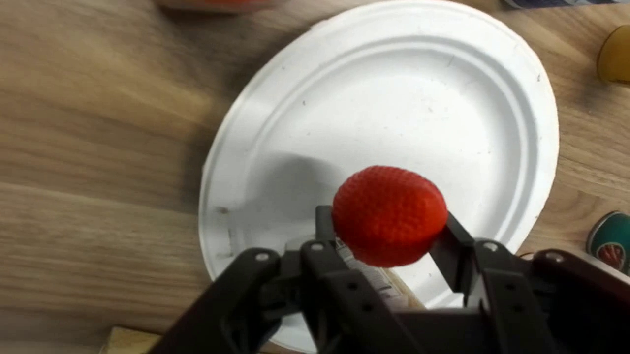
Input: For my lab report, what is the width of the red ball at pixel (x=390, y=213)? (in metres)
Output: 0.042 m.
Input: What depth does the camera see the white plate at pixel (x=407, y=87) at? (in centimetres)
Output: 19.8 cm.
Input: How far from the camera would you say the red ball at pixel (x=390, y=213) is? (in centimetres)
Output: 13.7 cm.
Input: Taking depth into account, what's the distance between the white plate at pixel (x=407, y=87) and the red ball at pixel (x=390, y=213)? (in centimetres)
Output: 9.1 cm.
